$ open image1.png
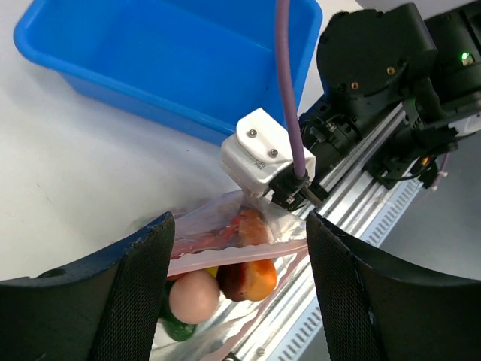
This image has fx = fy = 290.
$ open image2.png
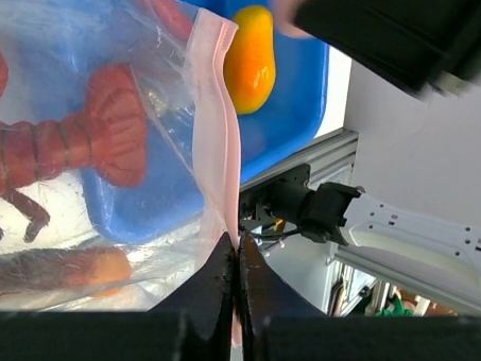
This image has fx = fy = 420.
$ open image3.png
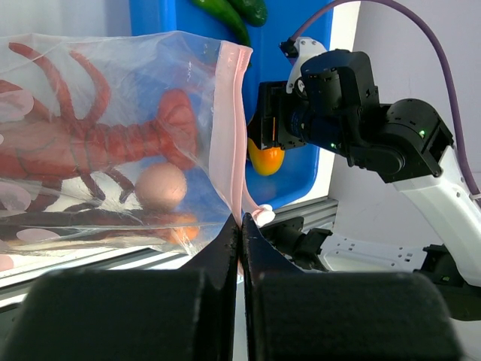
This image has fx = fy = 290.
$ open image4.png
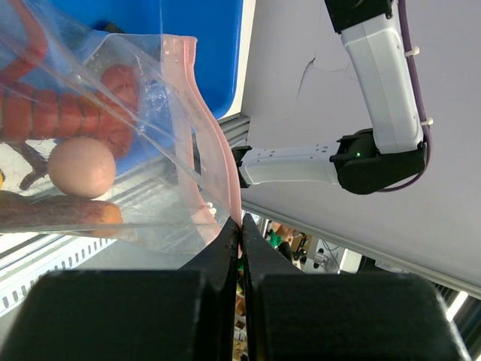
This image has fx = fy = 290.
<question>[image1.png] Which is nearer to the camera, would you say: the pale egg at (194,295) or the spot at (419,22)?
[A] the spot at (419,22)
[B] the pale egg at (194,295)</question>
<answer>[A]</answer>
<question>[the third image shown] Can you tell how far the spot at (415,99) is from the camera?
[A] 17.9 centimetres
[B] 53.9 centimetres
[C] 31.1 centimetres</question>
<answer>[C]</answer>
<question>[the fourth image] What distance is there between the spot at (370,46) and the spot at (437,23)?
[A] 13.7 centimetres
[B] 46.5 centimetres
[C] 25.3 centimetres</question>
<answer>[B]</answer>
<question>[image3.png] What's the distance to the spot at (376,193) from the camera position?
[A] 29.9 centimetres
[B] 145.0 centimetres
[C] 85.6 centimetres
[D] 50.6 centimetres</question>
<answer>[C]</answer>
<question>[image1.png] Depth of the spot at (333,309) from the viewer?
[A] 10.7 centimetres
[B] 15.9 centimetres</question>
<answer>[A]</answer>
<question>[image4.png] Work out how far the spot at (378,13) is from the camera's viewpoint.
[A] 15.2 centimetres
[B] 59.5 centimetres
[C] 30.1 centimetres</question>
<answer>[C]</answer>
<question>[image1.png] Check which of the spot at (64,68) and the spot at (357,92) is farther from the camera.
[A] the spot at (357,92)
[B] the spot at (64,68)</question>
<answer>[B]</answer>
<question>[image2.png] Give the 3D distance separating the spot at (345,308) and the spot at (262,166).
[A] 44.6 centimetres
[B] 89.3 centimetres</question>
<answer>[B]</answer>
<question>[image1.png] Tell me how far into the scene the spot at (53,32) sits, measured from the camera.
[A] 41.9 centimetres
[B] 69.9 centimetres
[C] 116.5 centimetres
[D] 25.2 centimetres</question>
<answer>[A]</answer>
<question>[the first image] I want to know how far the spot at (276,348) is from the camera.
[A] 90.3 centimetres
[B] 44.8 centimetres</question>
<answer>[B]</answer>
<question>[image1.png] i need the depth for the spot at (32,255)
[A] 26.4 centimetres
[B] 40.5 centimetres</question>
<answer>[B]</answer>
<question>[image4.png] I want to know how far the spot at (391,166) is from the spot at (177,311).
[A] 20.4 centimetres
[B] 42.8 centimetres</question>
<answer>[B]</answer>
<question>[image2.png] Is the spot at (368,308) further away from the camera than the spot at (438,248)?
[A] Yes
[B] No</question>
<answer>[A]</answer>
